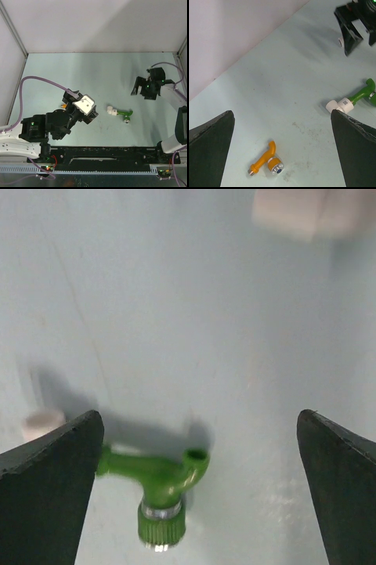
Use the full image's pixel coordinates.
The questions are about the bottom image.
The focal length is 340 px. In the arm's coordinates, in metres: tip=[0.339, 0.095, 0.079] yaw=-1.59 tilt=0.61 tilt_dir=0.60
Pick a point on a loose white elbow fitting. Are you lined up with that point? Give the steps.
Loose white elbow fitting: at (320, 206)
Where the gripper would land, going straight down: (240, 367)
Error right in the image ≈ 0.036 m
Error up in the image ≈ 0.087 m
Image right, in the arm's axes = (cos(yaw), sin(yaw)) = (cos(-1.59), sin(-1.59)) = (-0.019, -1.000)
Image up, in the arm's axes = (-sin(yaw), cos(yaw)) = (1.000, -0.019)
Move = error right · image right + error up · image up = 0.036 · (-0.019, -1.000) + 0.087 · (1.000, -0.019) = (0.086, -0.038) m
New position = tip + move = (0.339, 0.095) + (0.086, -0.038) = (0.425, 0.057) m
Distance to move = √(0.086² + (-0.038)²) = 0.094 m
Lined up (within 0.02 m)? 0.094 ≥ 0.02, so no
